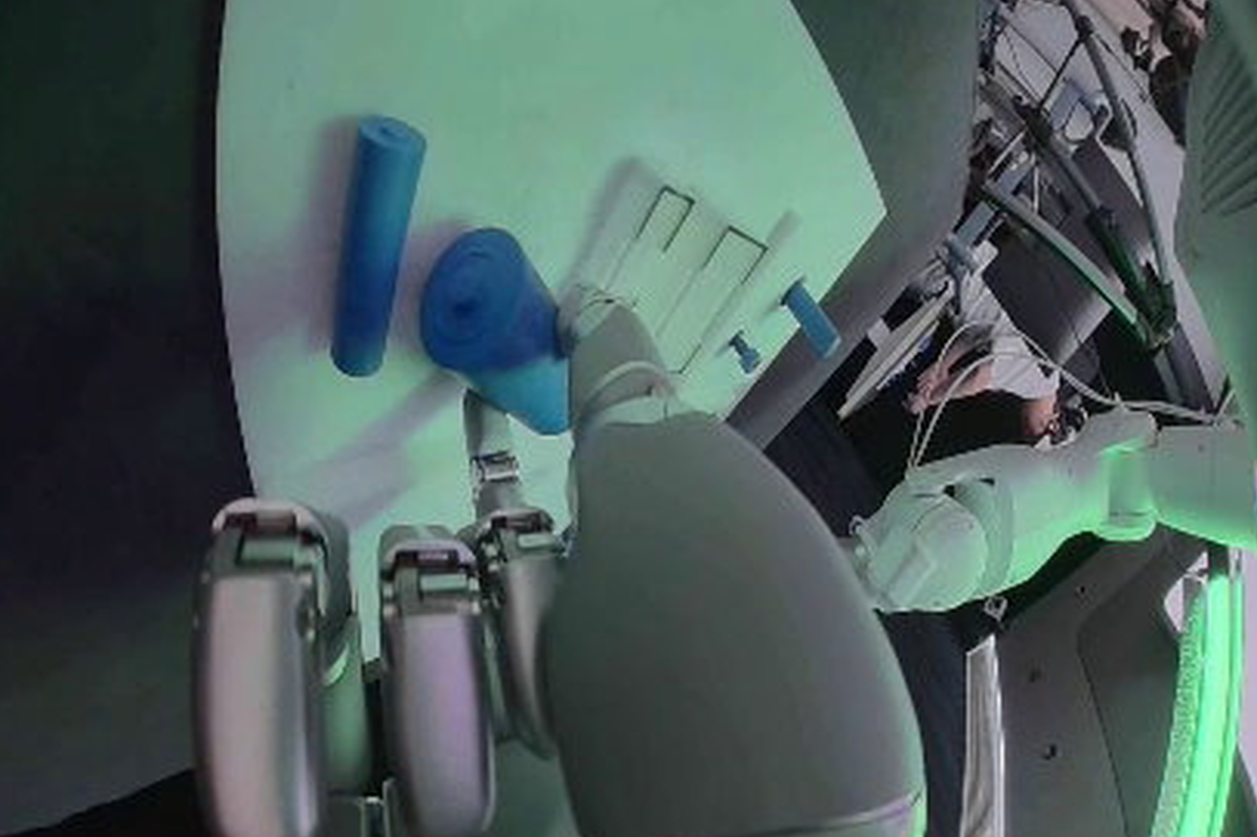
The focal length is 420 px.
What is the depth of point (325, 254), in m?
0.081
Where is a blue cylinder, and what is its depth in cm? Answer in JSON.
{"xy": [372, 239], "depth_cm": 7.4}
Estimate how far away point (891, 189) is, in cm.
23.9
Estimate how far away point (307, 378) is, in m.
0.101
